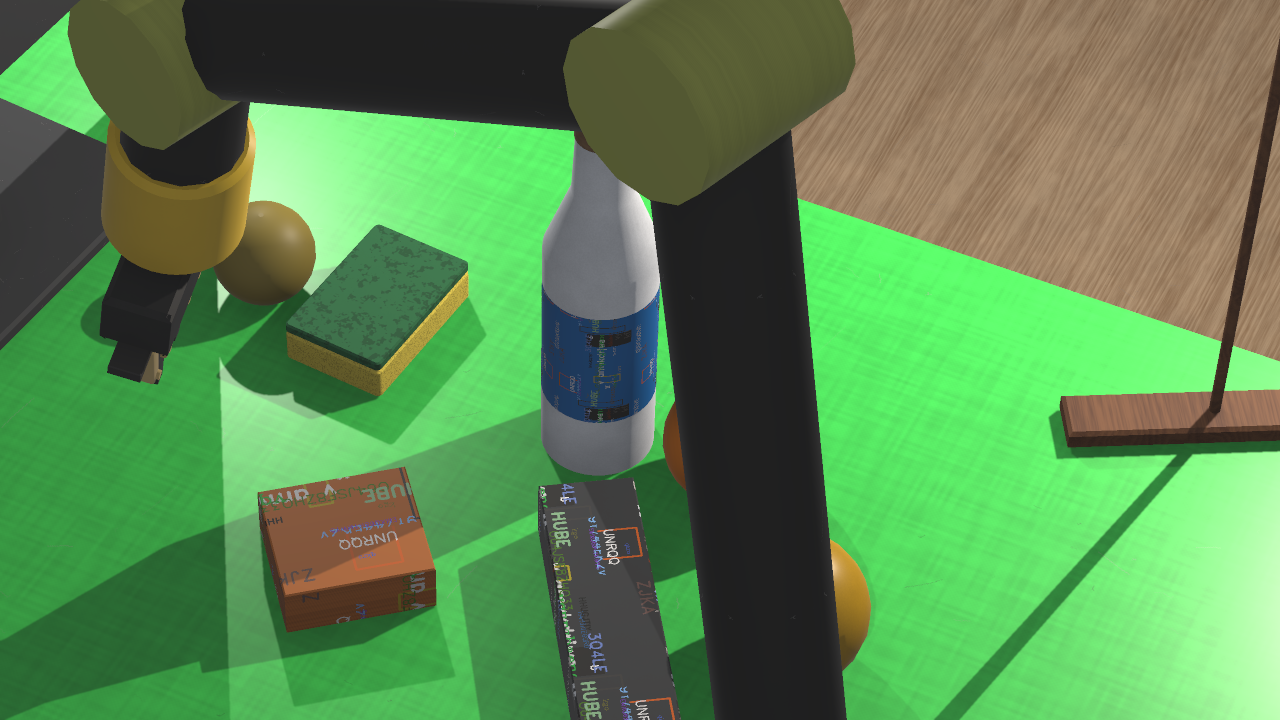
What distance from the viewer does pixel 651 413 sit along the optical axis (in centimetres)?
196.9

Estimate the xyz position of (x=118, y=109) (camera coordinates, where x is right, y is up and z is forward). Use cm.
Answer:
(-20.9, 10.0, 151.0)

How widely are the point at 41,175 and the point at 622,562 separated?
1.461ft

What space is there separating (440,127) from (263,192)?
11.3 centimetres

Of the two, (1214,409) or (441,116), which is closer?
(441,116)

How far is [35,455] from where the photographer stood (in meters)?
1.975

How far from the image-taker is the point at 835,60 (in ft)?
4.207

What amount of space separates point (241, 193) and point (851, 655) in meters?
0.440

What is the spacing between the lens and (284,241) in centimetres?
202.1

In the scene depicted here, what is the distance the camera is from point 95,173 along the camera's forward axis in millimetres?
2113

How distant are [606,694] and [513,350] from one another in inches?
10.78

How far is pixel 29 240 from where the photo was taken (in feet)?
6.804

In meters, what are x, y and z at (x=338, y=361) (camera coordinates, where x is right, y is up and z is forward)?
(-0.160, -0.001, 2.006)

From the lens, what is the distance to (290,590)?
6.156 feet

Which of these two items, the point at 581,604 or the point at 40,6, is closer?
the point at 581,604

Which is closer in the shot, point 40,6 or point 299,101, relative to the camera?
point 299,101

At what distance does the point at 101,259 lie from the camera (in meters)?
2.079
